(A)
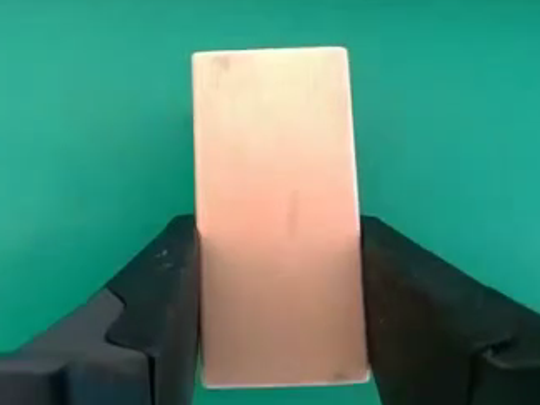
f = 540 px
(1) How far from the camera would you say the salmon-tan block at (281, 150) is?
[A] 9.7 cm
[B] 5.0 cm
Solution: A
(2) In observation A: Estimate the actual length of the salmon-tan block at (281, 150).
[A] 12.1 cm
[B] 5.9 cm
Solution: B
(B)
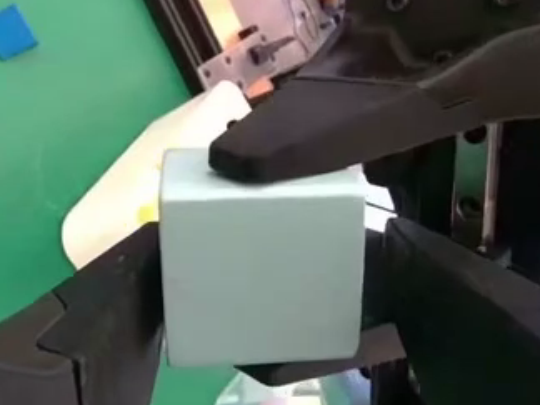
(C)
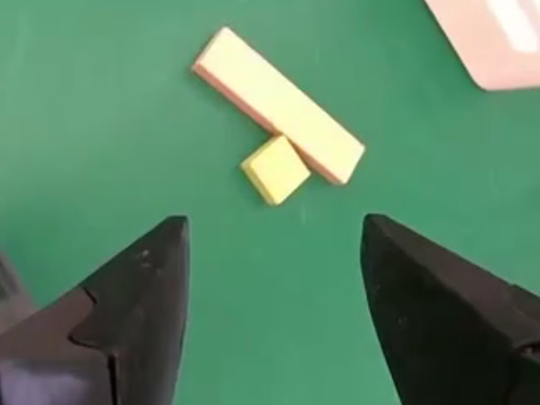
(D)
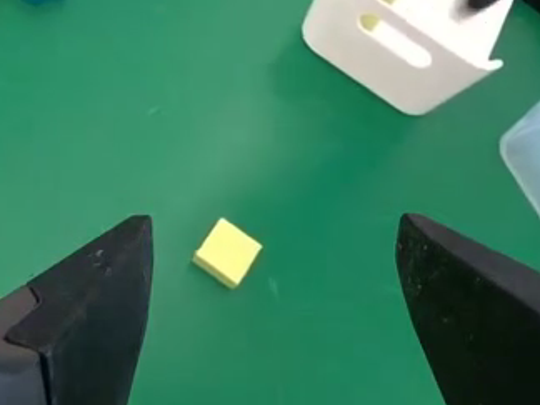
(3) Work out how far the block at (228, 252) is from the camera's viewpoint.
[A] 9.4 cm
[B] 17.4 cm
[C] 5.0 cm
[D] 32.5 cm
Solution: D
